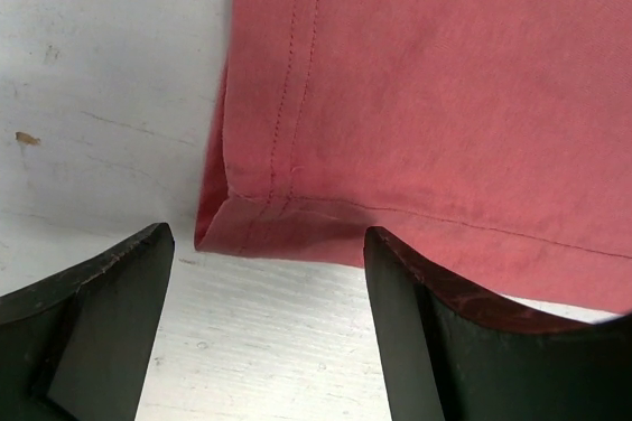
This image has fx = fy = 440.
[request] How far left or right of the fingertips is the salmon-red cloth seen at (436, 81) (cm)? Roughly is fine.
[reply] 5 right
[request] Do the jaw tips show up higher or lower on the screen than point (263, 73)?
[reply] lower
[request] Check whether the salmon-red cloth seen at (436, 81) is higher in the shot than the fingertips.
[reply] yes
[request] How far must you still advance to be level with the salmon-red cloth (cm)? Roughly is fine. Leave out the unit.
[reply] 3
